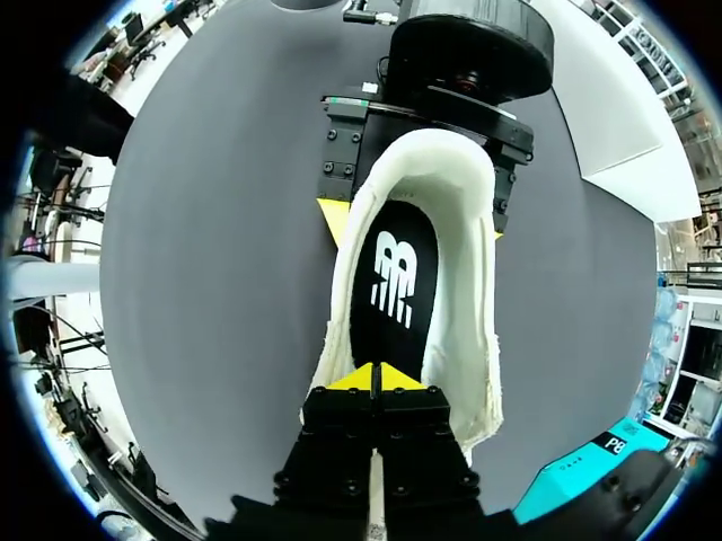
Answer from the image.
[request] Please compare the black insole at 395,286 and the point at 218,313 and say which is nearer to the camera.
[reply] black insole at 395,286
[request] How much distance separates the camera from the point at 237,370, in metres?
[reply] 0.178
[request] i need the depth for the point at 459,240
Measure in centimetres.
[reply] 11.4
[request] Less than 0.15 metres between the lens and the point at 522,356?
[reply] Nope.
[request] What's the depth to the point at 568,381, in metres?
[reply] 0.195
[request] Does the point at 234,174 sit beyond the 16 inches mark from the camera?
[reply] Nope.
